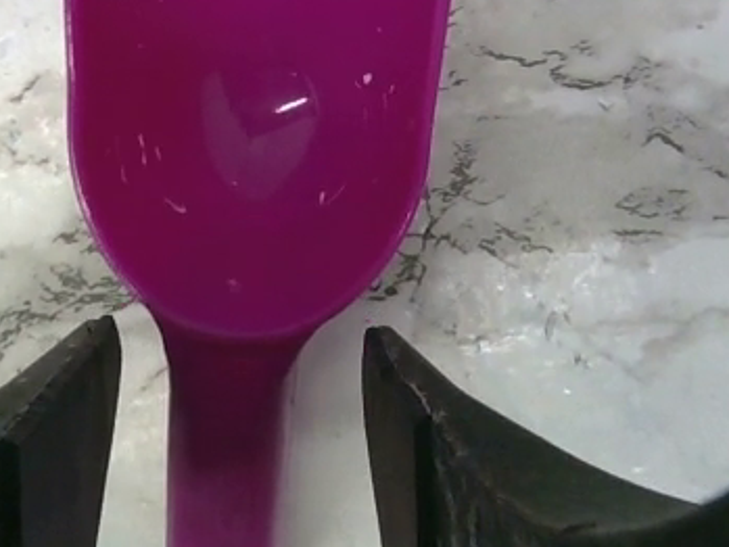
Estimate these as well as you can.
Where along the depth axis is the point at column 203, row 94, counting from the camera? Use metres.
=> 0.123 metres from the camera.
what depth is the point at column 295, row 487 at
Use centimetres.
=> Depth: 19.0 centimetres.
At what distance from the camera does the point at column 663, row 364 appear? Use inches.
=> 7.2 inches or so.
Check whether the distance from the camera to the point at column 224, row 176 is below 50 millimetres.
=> No.
